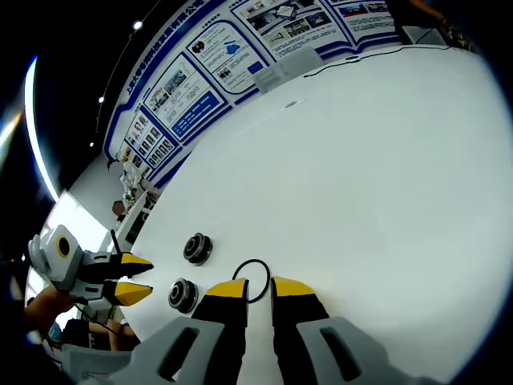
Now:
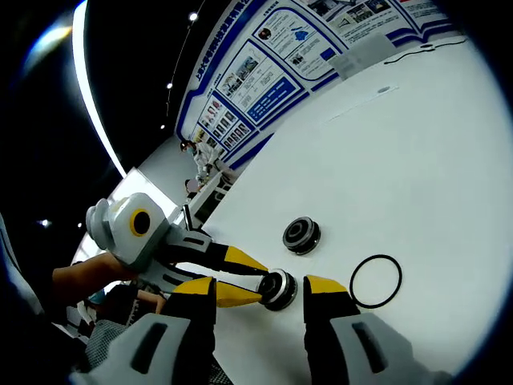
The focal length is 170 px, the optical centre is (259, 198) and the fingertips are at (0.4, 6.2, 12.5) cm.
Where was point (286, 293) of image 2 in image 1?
[188, 297]
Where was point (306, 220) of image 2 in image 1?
[198, 235]
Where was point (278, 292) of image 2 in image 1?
[181, 297]
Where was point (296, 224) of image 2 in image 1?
[192, 239]
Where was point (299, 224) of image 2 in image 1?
[193, 239]
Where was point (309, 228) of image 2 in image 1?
[200, 242]
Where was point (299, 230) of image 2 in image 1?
[193, 244]
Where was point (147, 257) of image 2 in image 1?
[72, 276]
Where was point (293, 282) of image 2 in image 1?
[194, 288]
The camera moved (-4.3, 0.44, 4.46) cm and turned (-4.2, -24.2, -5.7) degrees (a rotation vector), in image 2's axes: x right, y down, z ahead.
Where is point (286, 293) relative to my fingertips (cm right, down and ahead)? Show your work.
Same point in image 1: (188, 297)
Lens distortion: too large to triangulate
Depth ~ 13.8 cm
Right of the camera ~ 2.4 cm
Down from the camera ~ 8.8 cm
From the fingertips = (right, down, depth) - fingertips = (2.4, 8.8, 13.8) - (0.4, 6.2, 12.5) = (2.0, 2.6, 1.3) cm
Between the fingers? no
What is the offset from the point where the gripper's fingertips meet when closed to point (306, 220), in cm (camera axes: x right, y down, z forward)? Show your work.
Same point in image 1: (198, 235)
Lens distortion: too large to triangulate
Depth ~ 18.6 cm
Right of the camera ~ 5.3 cm
Down from the camera ~ 2.4 cm
From the fingertips = (right, down, depth) - fingertips = (5.3, 2.4, 18.6) - (0.4, 6.2, 12.5) = (4.9, -3.8, 6.1) cm
Between the fingers? no
